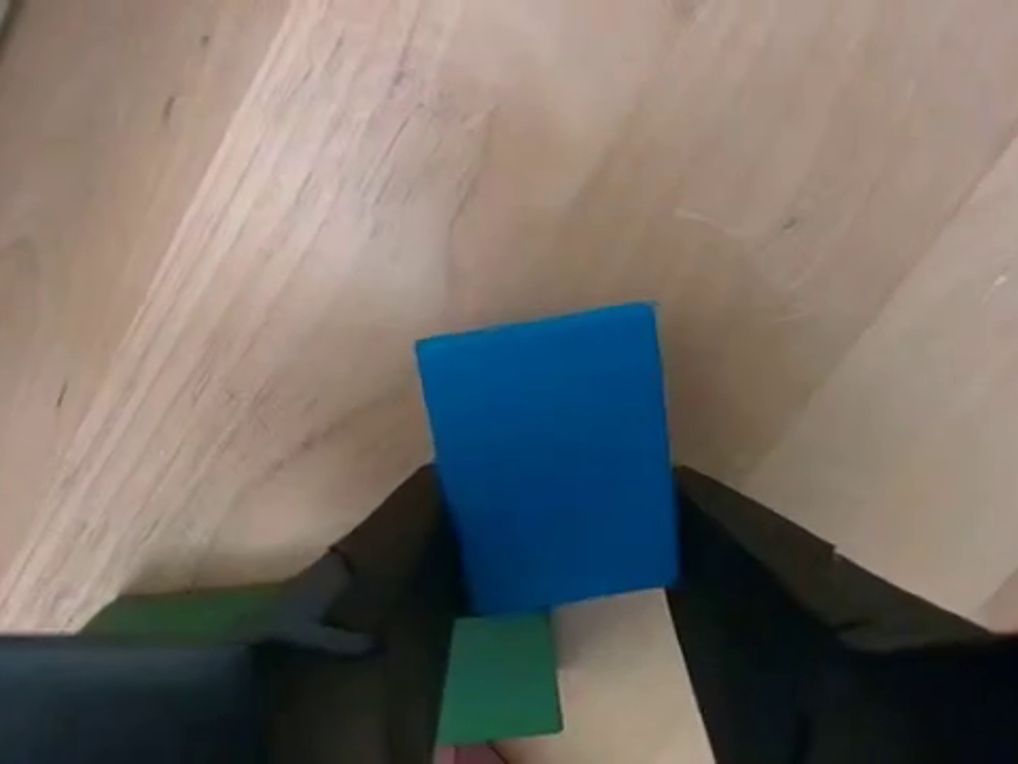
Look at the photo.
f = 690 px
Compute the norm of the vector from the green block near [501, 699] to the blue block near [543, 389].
Measured in 3D, the distance from the green block near [501, 699] to the blue block near [543, 389] is 1.9in.
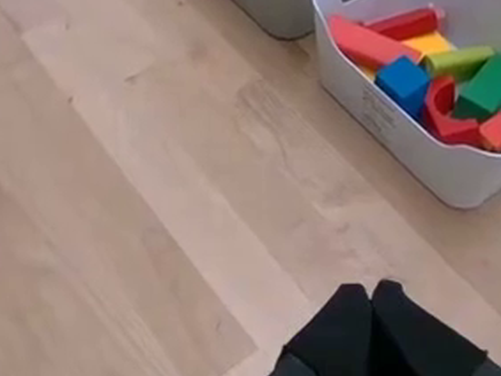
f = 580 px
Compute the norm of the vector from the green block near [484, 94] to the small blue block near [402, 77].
Measured in 3D, the distance from the green block near [484, 94] to the small blue block near [402, 77] is 3.1in.
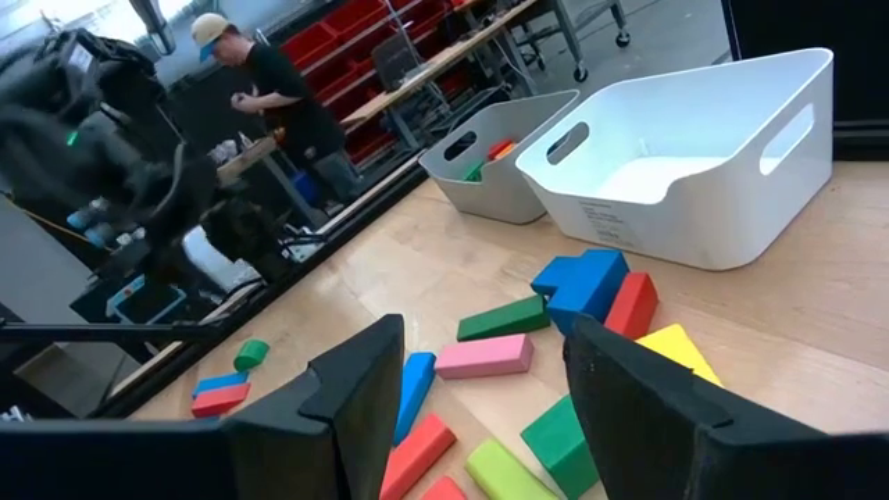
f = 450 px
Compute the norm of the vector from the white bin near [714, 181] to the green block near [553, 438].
Measured in 3D, the distance from the white bin near [714, 181] to the green block near [553, 438] is 6.5in.
